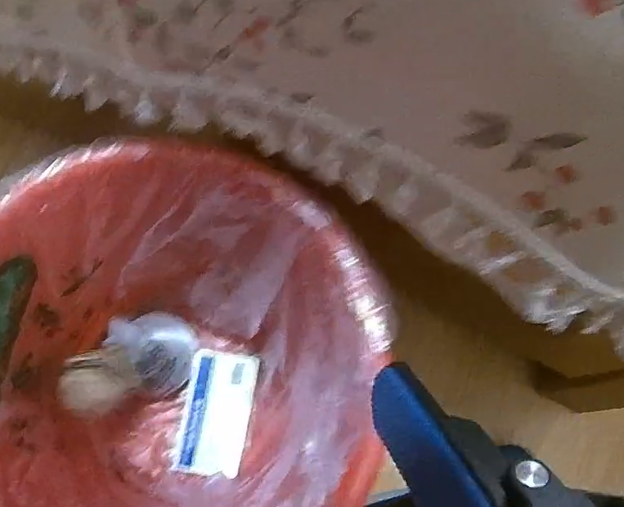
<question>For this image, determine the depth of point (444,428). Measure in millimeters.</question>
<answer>It's 95mm away.</answer>
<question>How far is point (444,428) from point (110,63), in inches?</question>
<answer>Straight line: 10.0in.</answer>
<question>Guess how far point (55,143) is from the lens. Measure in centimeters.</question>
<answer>60.3cm, roughly.</answer>
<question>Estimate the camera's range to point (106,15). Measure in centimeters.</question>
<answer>I'd estimate 21.9cm.</answer>
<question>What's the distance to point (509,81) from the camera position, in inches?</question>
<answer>I'd say 6.8in.</answer>
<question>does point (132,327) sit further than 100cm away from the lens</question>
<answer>No.</answer>
